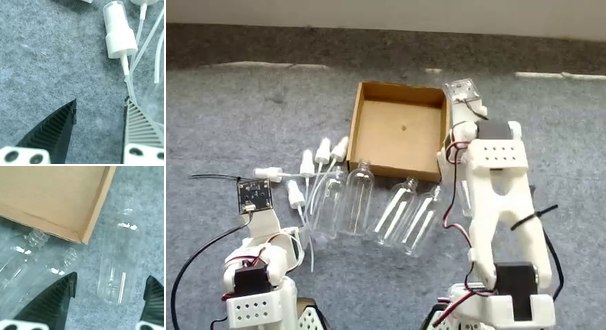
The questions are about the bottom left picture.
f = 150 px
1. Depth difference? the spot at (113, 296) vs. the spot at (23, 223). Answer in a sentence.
Depth difference is 2.3 in.
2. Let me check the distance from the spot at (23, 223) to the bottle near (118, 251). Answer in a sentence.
They're about 4.4 in apart.
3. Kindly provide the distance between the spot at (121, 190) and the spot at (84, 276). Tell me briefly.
4.5 in or so.
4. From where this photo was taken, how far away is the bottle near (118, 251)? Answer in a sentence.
I'd estimate 7.5 in.
